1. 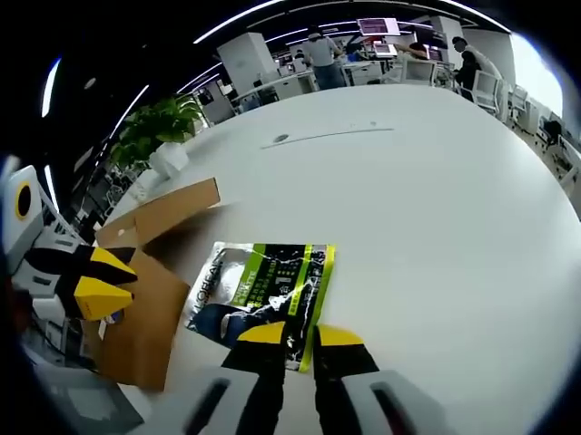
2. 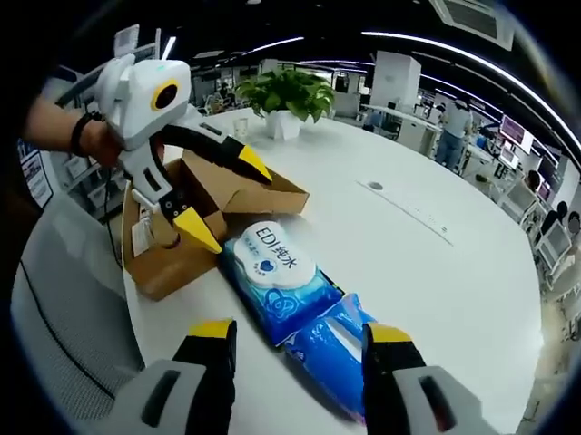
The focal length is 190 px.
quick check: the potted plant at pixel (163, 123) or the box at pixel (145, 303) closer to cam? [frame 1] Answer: I'd say the box.
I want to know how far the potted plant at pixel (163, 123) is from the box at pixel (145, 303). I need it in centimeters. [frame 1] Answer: Somewhere around 61.0 centimetres.
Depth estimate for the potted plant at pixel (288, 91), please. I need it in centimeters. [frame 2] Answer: Its depth is about 53.6 centimetres.
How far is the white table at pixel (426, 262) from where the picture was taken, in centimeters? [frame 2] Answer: Looks like 29.3 centimetres.
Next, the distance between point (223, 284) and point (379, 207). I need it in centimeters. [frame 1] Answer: It's about 19.4 centimetres.
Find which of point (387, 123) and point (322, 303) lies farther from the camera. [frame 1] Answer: Point (387, 123), I'd say.
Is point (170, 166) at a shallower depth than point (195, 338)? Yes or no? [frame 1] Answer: No.
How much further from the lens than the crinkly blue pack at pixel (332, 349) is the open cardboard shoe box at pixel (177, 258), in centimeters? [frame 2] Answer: Close to 6.4 centimetres.
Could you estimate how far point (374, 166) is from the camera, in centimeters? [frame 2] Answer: The depth is 56.2 centimetres.
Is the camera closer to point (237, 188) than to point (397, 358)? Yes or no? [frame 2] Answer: No.
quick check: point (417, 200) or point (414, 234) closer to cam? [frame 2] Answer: Pretty sure it's point (414, 234).
